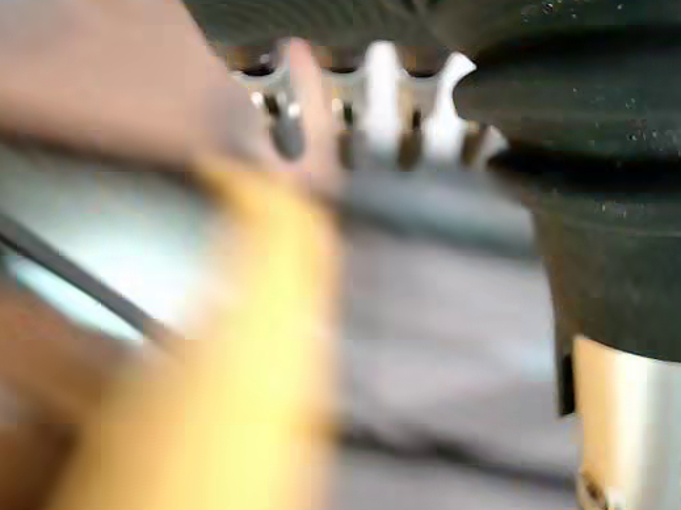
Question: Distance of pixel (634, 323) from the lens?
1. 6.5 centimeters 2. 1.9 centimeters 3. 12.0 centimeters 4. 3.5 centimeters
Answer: 1

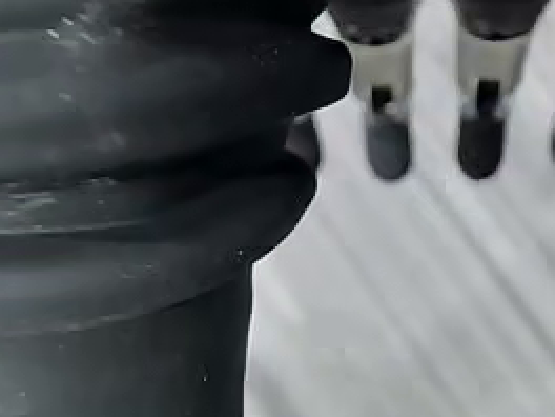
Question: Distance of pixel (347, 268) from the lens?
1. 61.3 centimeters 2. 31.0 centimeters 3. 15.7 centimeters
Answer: 1

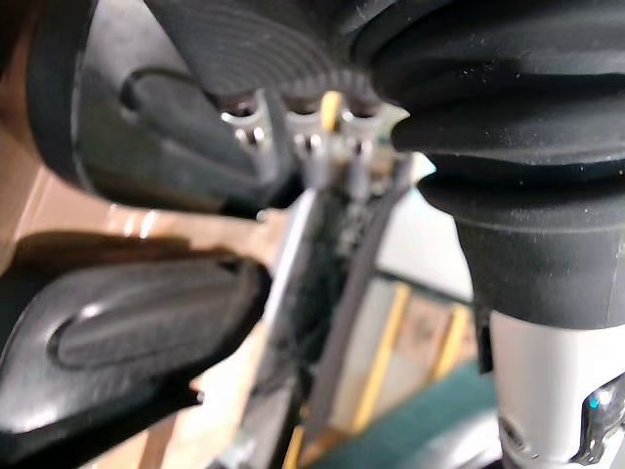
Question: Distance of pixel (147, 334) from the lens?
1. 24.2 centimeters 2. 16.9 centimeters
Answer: 1

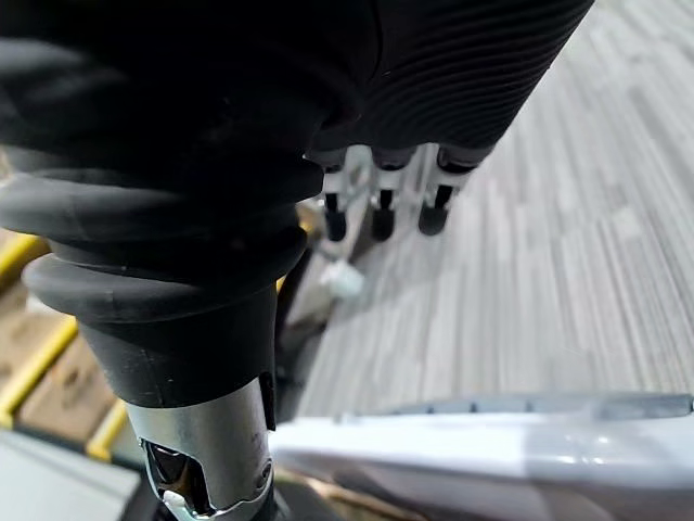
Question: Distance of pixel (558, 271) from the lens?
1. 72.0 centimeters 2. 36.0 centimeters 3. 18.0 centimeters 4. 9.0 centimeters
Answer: 1

